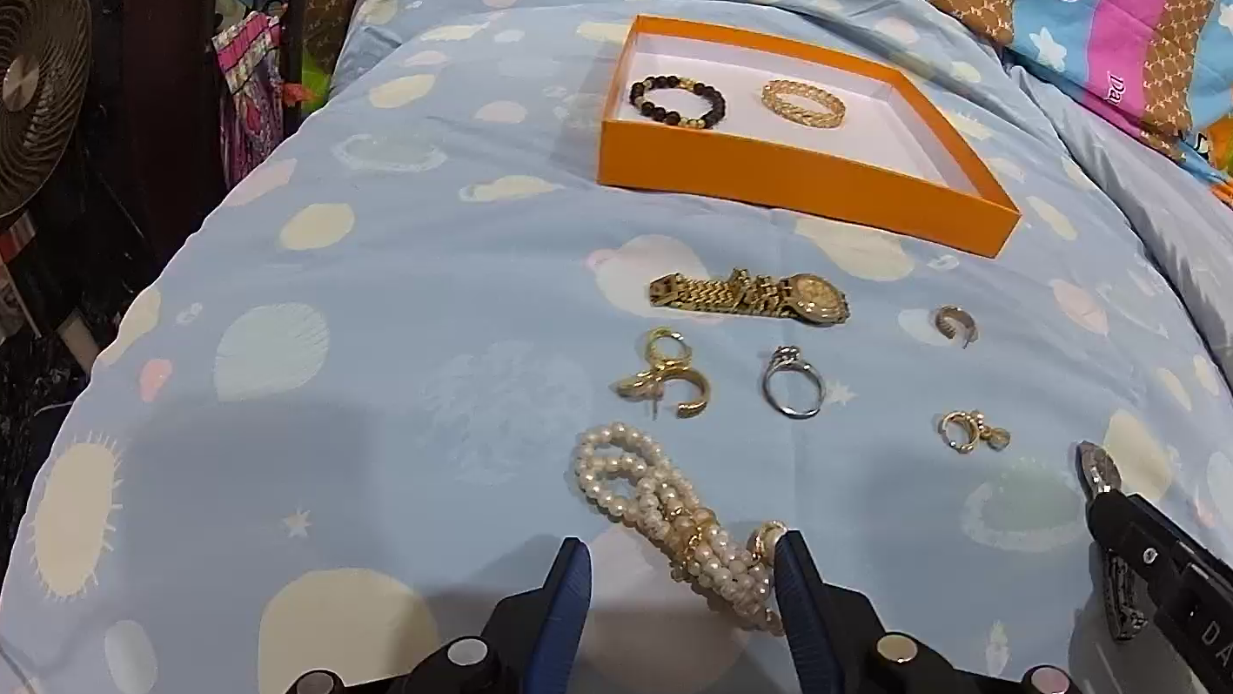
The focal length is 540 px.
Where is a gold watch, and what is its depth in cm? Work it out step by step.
Pixel: (806, 298)
Opposite edges: (653, 280), (847, 303)
Size in pixels = √((847 − 653)² + (303 − 280)²) = 195 px
Real size ≈ 7.2 cm
Distance = focal length × real size ÷ size in pixels = 540 × 7.2 ÷ 195 = 19.9 cm
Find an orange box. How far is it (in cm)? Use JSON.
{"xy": [820, 176], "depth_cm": 20.8}
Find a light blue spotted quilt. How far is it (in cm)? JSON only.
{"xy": [312, 451], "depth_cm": 12.8}
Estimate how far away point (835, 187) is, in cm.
21.1
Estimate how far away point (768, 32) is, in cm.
39.0
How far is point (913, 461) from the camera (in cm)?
15.7
